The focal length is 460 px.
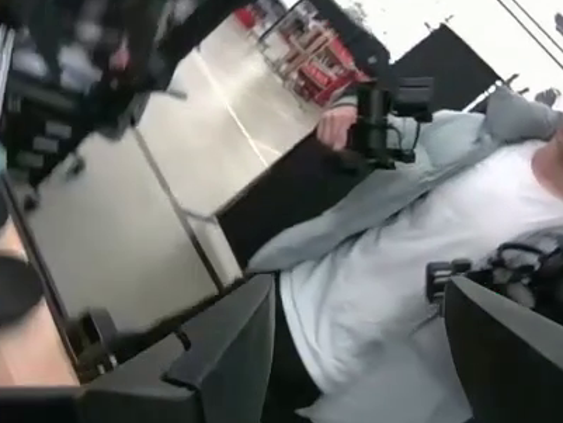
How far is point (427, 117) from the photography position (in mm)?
765

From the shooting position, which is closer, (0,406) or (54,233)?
(0,406)

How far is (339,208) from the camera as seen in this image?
859 millimetres

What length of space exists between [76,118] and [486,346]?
86.0 centimetres

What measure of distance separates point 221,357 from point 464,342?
52 millimetres

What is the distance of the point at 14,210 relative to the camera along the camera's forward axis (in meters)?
0.583

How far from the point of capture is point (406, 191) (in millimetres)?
797

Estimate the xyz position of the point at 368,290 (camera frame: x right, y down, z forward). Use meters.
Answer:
(0.157, 0.140, 0.803)

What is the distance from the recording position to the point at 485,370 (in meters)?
0.081

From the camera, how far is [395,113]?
0.763m

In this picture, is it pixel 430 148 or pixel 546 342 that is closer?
pixel 546 342

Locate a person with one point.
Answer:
(430,225)

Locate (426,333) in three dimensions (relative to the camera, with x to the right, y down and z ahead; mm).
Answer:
(241, 203, 734)

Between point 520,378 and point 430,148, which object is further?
point 430,148

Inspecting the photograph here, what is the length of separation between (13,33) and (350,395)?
2.485ft

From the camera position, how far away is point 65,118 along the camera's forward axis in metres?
0.808

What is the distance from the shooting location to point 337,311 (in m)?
0.822

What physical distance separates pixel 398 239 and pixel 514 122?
0.289m
